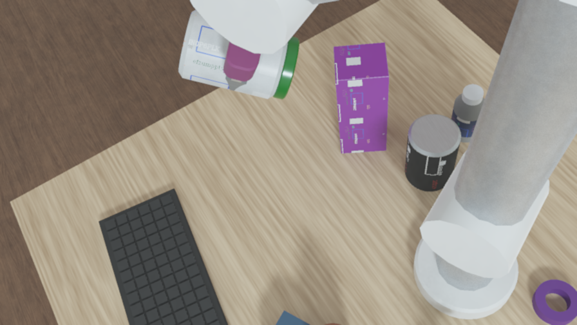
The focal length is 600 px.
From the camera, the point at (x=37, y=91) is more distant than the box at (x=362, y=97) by 1.445 metres.
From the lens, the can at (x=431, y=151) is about 0.846 metres away.
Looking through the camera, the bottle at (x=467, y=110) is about 0.913 metres away.
